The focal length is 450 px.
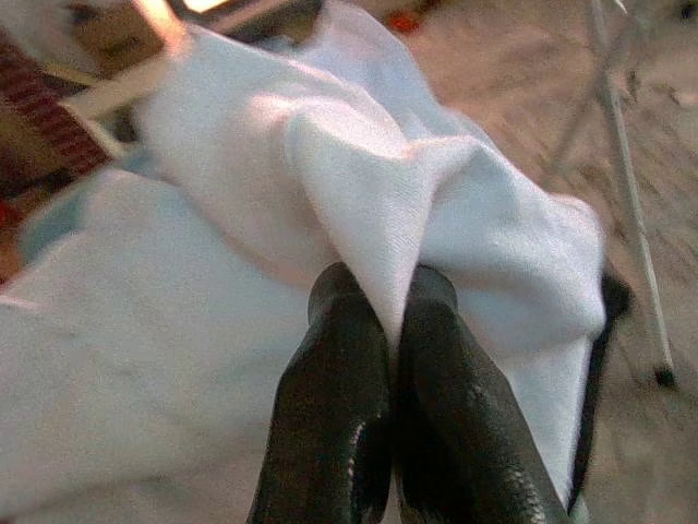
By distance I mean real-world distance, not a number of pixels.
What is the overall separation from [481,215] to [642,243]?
78.7 centimetres

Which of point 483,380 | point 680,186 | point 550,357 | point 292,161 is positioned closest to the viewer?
point 483,380

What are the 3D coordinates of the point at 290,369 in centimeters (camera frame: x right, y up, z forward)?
(-0.9, -1.5, 6.3)

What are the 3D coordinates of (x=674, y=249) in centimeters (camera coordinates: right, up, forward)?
(62.5, 2.3, 85.9)

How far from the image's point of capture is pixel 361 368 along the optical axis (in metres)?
0.060

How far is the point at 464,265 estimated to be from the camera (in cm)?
8.7

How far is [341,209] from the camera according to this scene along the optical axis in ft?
0.242

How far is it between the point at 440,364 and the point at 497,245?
3.6cm

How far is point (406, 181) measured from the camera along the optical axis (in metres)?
0.074

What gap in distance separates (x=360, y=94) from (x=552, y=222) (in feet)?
0.187

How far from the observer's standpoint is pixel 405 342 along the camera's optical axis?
0.215 feet

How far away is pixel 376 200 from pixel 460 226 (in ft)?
0.073

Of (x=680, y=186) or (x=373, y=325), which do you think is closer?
(x=373, y=325)

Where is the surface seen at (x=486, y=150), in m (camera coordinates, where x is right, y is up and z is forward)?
(0.028, 0.023, 0.094)

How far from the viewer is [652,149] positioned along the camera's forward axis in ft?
3.404

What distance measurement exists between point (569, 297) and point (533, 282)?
1.0 cm

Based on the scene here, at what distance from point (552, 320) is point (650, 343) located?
774 millimetres

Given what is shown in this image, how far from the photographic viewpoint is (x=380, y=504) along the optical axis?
61 millimetres

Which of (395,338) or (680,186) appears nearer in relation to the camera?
(395,338)

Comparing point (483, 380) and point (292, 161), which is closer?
point (483, 380)

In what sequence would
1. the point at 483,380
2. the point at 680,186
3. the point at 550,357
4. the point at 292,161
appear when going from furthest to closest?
the point at 680,186
the point at 550,357
the point at 292,161
the point at 483,380

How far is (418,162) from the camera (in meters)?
0.077

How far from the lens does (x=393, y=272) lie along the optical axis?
0.069 m
